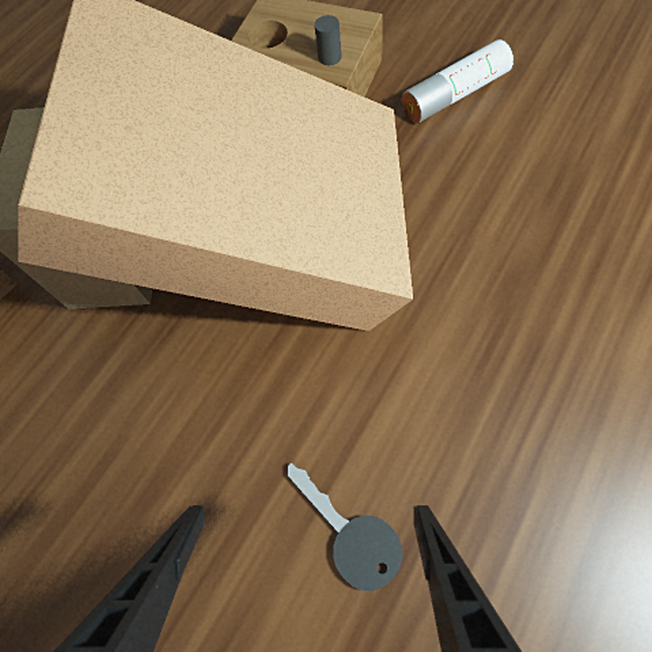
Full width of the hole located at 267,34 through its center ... 2 cm
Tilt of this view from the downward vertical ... 25 deg
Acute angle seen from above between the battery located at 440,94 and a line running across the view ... 33 deg
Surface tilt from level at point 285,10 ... 0 deg
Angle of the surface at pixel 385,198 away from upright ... 58 deg
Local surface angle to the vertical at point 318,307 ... 0 deg
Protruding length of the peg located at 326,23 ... 2 cm
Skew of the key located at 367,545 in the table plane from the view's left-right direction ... 56 deg
